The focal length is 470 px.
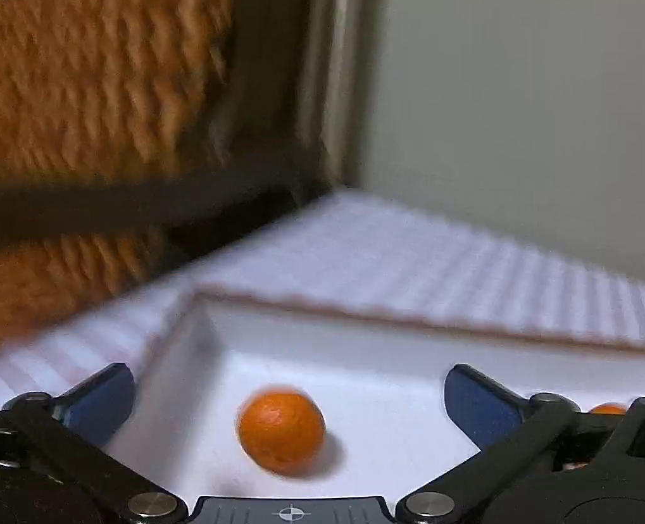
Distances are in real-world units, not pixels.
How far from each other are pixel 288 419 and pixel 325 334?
2.94 inches

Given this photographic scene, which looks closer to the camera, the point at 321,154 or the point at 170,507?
the point at 170,507

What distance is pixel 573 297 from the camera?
0.41m

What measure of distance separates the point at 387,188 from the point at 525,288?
0.928ft

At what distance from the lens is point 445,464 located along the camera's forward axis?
0.701 feet

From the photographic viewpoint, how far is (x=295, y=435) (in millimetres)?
190

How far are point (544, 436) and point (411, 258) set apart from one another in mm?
379

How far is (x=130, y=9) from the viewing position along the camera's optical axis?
1.765 ft

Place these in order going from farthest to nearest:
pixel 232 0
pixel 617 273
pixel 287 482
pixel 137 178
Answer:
pixel 617 273 → pixel 232 0 → pixel 137 178 → pixel 287 482

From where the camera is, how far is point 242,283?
365mm

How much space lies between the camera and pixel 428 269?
1.422ft

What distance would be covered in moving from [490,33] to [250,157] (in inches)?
13.35

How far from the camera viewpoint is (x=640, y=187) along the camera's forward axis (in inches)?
18.73

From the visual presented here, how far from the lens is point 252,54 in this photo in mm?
506

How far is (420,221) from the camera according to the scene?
0.55 metres

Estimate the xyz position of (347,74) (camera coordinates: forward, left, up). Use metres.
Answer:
(0.589, -0.035, 0.246)

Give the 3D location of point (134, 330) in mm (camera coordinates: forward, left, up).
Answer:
(284, 120, -44)

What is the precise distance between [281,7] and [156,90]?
0.18 metres

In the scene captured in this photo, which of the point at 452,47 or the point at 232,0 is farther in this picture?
the point at 452,47

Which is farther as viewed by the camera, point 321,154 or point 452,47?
point 321,154

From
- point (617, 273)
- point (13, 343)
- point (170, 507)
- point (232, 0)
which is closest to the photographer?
point (170, 507)

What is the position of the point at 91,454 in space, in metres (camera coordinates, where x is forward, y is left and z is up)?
(0.070, 0.039, -0.034)

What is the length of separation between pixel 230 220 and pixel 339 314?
0.28 meters
